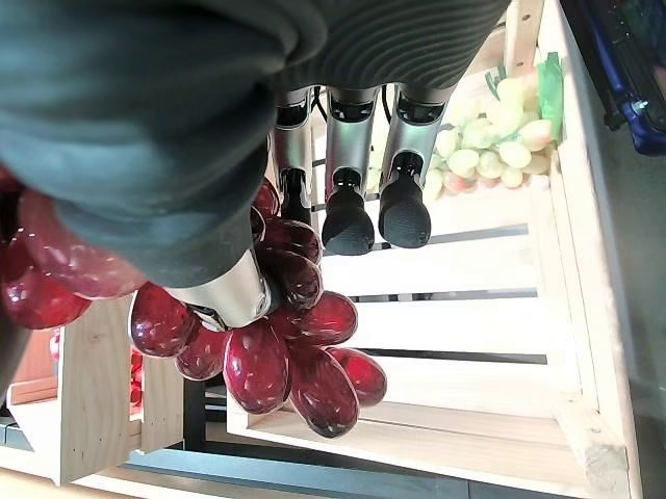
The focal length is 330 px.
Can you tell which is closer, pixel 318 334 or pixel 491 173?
pixel 318 334

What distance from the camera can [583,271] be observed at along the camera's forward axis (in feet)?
0.997

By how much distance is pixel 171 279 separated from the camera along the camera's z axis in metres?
0.071

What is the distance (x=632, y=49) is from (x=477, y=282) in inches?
10.99

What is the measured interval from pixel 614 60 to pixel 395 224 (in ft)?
1.238

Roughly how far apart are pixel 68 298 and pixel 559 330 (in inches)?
16.96

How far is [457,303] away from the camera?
434 millimetres

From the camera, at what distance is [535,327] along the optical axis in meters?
0.394

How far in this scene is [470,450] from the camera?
286 mm

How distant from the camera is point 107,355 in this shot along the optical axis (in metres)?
0.357

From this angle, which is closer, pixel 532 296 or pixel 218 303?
pixel 218 303

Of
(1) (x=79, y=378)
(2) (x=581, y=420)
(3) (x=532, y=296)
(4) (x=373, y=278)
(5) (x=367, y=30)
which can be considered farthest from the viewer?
(4) (x=373, y=278)

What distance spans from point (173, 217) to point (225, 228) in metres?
0.010

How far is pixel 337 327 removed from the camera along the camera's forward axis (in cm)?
11.6

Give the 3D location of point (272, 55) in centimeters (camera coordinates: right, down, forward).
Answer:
(-0.8, -3.5, 5.4)

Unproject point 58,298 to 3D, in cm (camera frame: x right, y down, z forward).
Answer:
(-6.6, 0.7, 8.5)

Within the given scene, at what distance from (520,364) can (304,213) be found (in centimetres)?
37.7

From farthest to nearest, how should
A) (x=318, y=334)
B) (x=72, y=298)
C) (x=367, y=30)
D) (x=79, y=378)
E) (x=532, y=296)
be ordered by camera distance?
(x=532, y=296), (x=79, y=378), (x=318, y=334), (x=72, y=298), (x=367, y=30)

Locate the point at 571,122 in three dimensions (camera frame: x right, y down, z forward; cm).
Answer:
(22.5, -13.1, 29.7)

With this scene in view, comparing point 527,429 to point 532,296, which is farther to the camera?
point 532,296

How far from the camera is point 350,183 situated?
14.0cm

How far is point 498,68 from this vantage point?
1.376 ft

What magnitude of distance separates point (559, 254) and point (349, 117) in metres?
0.330
